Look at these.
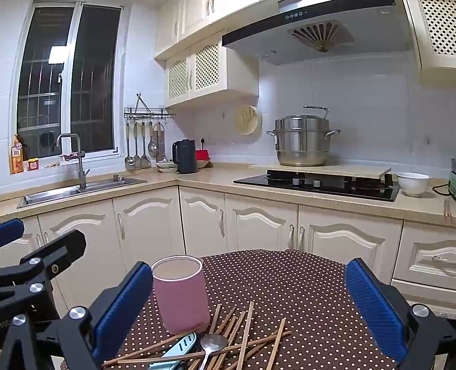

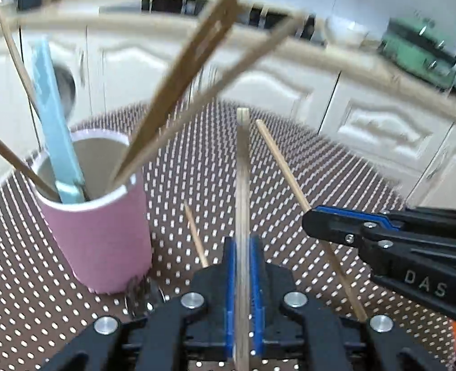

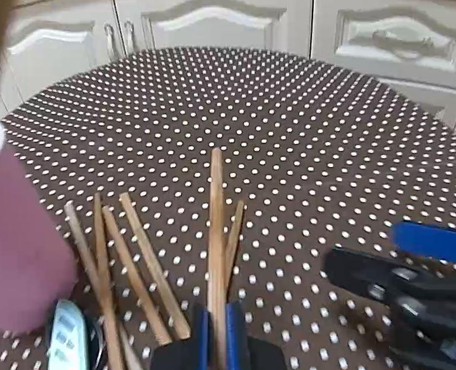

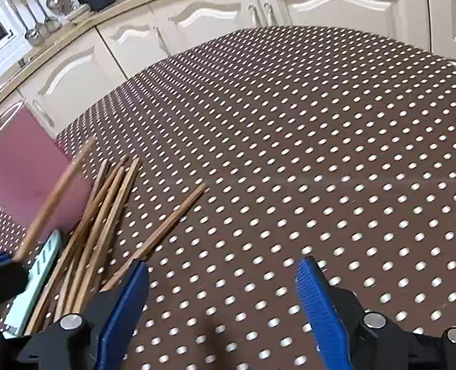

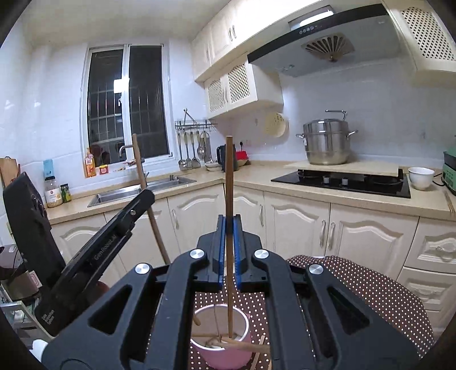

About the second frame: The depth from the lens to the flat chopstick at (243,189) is 140 millimetres.
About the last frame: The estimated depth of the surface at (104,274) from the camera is 787 millimetres.
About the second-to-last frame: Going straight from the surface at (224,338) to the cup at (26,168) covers 188 millimetres.
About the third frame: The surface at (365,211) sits 235 millimetres from the camera.
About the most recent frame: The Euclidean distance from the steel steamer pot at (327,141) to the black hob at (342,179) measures 207 millimetres.
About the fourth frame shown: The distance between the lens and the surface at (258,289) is 149 millimetres.
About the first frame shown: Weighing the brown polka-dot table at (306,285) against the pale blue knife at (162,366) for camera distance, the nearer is the pale blue knife.
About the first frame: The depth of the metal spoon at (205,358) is 245 millimetres.
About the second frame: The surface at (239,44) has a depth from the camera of 652 millimetres.
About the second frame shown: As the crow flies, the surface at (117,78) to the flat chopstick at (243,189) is 830 millimetres.
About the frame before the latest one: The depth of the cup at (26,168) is 196 millimetres.
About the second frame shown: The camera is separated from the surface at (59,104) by 149 millimetres.
